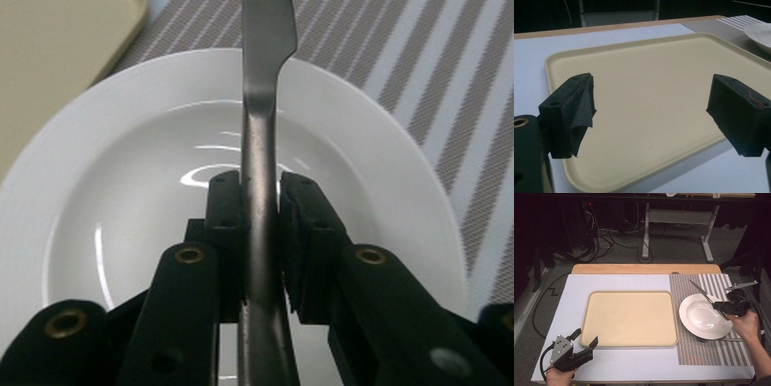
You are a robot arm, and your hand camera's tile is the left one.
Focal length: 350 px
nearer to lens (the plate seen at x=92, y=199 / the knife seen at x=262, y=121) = knife
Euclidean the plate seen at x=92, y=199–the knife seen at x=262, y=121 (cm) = 12
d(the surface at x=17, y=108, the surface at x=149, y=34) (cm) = 10
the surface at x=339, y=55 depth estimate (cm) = 23
